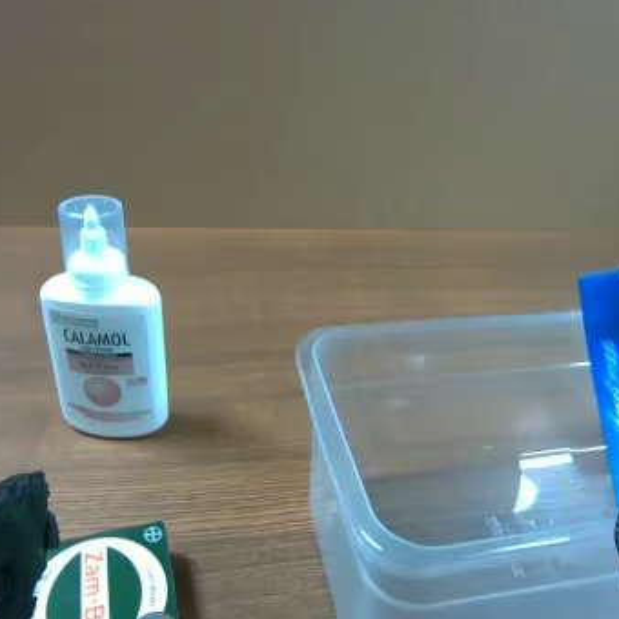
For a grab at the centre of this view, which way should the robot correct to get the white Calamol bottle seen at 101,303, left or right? left
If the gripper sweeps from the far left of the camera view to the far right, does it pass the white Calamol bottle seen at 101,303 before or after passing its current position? before
